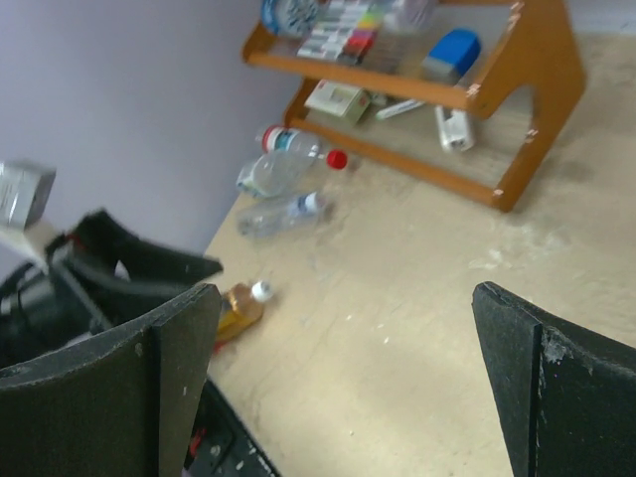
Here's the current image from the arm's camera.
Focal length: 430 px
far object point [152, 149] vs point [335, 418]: Point [152, 149].
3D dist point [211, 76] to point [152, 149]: 173 millimeters.
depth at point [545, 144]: 487 millimeters.
